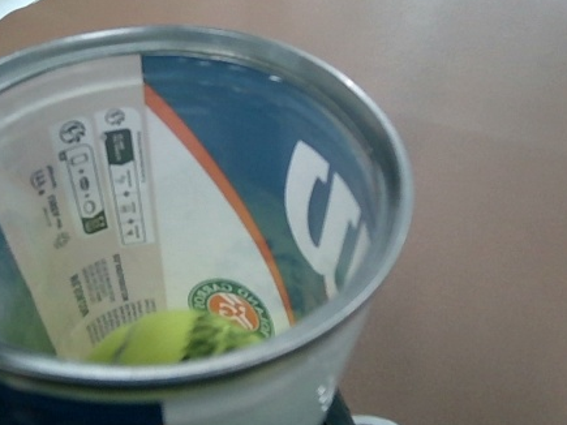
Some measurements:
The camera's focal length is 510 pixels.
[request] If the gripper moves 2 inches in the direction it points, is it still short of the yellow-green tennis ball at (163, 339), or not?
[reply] No.
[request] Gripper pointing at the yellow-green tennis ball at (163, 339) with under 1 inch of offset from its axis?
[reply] Yes.
